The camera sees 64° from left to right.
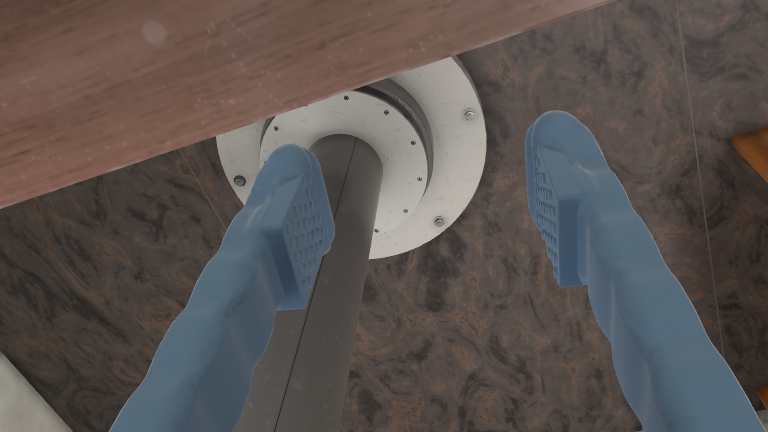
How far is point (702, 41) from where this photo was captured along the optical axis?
111.1 centimetres

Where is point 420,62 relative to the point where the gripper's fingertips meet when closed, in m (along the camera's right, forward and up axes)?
(0.010, 0.183, 0.080)

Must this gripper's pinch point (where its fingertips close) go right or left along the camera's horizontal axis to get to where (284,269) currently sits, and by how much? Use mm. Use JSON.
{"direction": "left", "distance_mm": 36}

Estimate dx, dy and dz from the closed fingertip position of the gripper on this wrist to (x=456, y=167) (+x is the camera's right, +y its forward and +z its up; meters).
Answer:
(0.133, 1.054, 0.087)

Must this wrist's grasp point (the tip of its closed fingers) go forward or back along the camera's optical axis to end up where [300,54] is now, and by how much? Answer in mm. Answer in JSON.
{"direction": "forward", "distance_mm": 186}

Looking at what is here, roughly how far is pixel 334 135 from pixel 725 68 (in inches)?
28.60

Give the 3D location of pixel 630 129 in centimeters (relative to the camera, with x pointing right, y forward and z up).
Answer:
(48.2, 120.9, 16.9)

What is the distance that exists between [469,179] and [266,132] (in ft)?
1.35

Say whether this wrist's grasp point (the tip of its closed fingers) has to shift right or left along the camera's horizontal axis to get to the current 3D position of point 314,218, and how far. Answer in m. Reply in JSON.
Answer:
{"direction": "left", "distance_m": 0.031}

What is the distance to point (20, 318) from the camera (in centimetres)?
160.9

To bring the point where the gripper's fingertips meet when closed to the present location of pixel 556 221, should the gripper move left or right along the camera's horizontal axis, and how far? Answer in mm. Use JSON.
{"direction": "right", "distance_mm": 27}

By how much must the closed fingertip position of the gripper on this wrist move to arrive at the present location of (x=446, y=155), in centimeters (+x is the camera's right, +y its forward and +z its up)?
(11.2, 104.2, 11.0)

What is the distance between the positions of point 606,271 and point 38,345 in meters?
1.85

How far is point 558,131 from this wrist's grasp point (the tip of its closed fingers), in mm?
40

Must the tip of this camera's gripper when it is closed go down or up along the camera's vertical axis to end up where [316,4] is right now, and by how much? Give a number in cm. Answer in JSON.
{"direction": "up", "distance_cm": 10.9}

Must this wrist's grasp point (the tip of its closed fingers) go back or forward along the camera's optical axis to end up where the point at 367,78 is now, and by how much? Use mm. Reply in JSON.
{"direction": "forward", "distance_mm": 190}

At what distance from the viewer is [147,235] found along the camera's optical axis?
56.54 inches

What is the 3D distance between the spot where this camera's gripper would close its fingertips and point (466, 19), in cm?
19.8

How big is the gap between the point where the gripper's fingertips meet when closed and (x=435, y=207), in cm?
111.0

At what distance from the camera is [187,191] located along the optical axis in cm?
136.4
